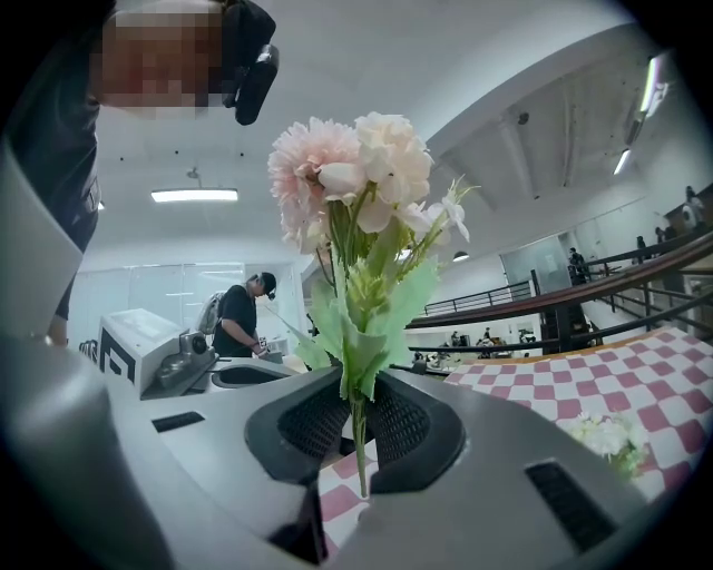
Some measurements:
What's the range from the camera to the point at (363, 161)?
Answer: 0.08 meters
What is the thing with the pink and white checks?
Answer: A checkered cloth
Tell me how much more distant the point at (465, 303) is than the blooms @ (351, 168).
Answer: 4.75 meters
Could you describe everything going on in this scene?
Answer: A gripper with dark textured pads holds a small bunch of pale pink and cream flowers upright above a pink and white checkered cloth, where more white flowers lie. Someone with a blurred-out face leans in at the upper left, and a person in a black cap and dark shirt stands looking down behind some gray and white equipment. The room is large and white with bright ceiling lights, and a dark railing runs along the right side.
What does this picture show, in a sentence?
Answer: It shows a close fisheye view of a gripper holding a bunch of pale flowers with green leaves in a bright white room with people nearby.
